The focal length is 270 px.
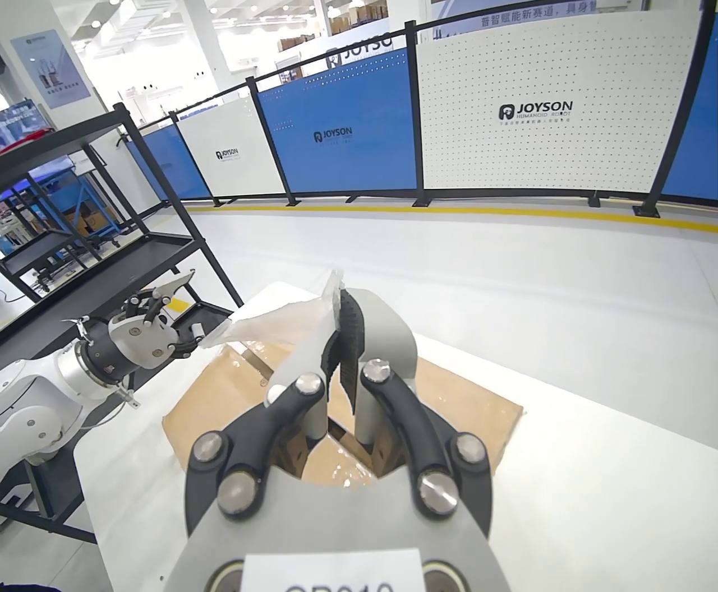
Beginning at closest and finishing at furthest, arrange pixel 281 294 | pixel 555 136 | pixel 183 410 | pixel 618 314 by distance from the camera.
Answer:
pixel 183 410 < pixel 281 294 < pixel 618 314 < pixel 555 136

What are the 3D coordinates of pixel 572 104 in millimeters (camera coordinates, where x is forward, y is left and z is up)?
(1442, -1271, 1097)

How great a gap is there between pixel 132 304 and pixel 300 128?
7.693ft

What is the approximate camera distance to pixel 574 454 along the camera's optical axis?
32.1 cm

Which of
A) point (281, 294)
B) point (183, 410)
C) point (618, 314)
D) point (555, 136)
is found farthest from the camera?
point (555, 136)

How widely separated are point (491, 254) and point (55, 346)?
181.6cm

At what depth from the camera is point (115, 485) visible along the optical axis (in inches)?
16.84

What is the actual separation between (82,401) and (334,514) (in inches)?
15.30

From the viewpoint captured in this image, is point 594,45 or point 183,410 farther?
point 594,45

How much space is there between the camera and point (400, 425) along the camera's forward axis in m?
0.071

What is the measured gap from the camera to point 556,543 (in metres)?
0.267

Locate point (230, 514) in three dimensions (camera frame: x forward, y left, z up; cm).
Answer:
(5.8, 2.6, -4.8)

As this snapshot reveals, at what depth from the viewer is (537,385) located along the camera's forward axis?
393 millimetres

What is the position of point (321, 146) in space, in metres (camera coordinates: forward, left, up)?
(2.252, 0.263, 1.237)

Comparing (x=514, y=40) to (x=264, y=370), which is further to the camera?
(x=514, y=40)

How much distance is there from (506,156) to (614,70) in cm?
68.0

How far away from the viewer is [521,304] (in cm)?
128.0

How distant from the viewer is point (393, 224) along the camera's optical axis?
2090 mm

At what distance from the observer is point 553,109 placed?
58.98 inches

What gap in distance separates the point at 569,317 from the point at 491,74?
147.7 centimetres

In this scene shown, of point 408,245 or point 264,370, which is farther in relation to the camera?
point 408,245

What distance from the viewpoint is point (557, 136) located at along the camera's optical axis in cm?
157.8

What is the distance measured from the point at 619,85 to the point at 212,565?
88.55 inches
